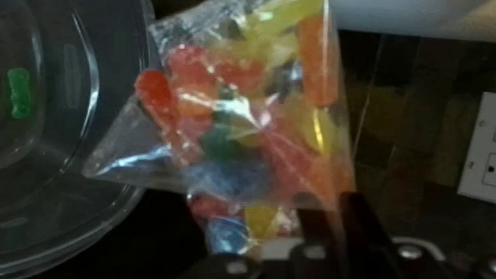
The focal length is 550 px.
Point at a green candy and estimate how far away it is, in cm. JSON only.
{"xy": [19, 78], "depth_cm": 33.3}
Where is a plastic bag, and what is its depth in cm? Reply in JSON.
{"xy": [267, 156], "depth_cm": 16.9}
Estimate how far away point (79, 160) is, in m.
0.332
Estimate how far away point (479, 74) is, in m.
0.601
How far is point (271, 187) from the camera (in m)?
0.169
